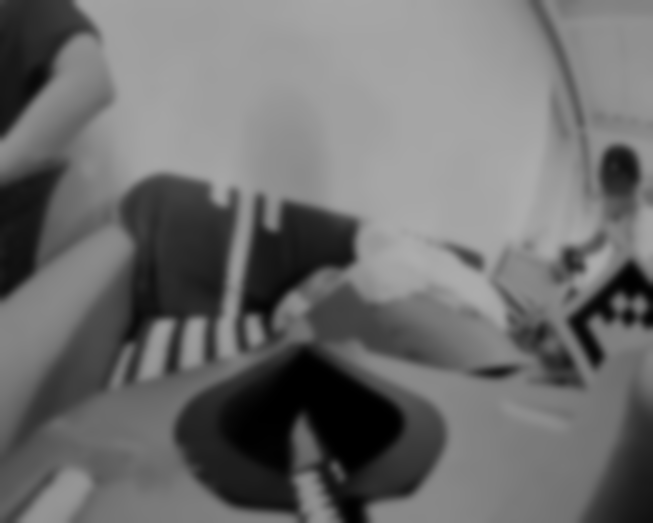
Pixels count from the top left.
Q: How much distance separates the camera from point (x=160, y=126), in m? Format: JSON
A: {"estimate_m": 0.350}
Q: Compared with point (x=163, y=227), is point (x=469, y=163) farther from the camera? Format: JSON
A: {"estimate": true}
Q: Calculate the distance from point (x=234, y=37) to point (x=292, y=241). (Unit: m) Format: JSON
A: {"estimate_m": 0.506}
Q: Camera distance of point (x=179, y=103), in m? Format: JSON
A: {"estimate_m": 0.347}
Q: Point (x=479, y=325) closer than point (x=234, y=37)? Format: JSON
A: {"estimate": false}
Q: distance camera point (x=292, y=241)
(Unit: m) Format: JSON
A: {"estimate_m": 0.527}
